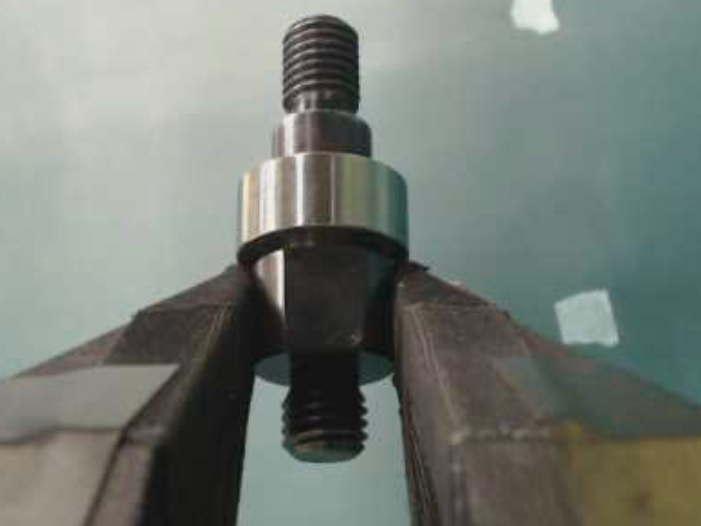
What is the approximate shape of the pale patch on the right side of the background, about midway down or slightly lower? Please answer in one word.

Square

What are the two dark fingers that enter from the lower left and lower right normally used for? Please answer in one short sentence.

They are normally used for gripping and holding objects.

For this image, determine the depth of the surface at (611, 314).

approximately 246 mm

How far does the shaft at (321, 263) lie from the point of view of this shot?

approximately 147 mm

Find the distance between the surface at (359, 4) and the camera.

approximately 286 mm

Please verify whether the lens is less than 400 mm from the surface at (514, 163). Reply YES or NO.

YES

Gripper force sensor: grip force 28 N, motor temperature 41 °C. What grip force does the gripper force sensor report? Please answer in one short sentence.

The reported grip force is 28 N.

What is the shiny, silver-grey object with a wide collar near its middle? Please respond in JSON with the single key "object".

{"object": "threaded metal shaft"}

